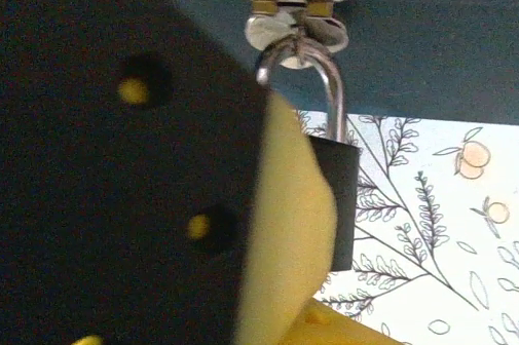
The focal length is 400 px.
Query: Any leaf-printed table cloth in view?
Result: Yep.
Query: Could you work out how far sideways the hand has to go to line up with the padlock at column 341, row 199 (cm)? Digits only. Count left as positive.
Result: -1.4
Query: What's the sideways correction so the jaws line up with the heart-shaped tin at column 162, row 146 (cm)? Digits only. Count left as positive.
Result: No heart-shaped tin in view.
